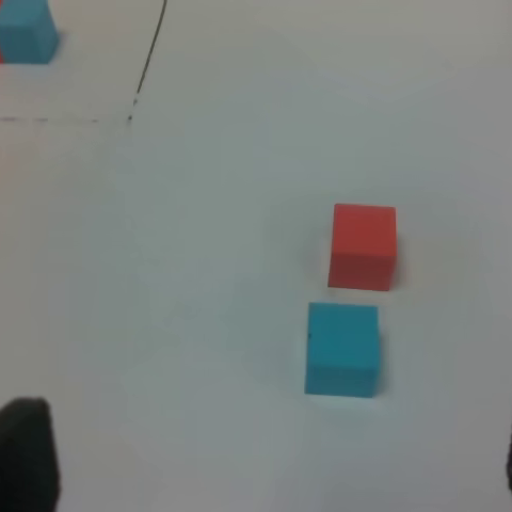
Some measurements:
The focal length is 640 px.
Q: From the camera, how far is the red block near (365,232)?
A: Around 39.0 cm.
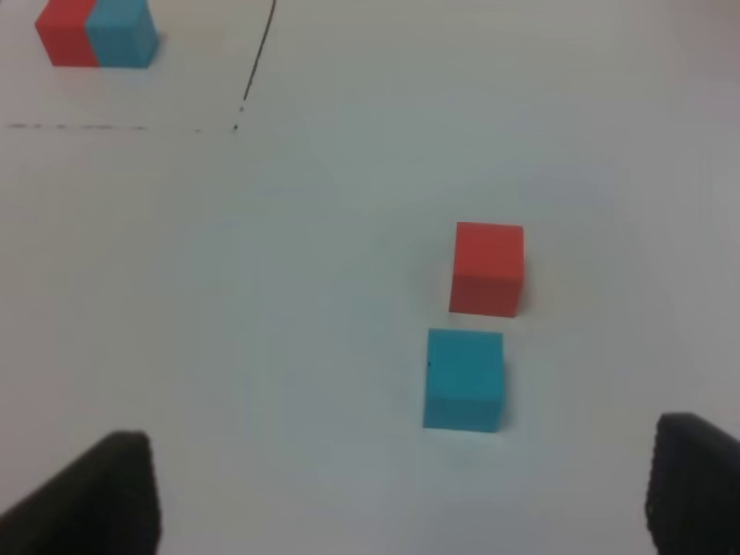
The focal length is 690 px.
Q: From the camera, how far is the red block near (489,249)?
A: Around 39.4 cm.
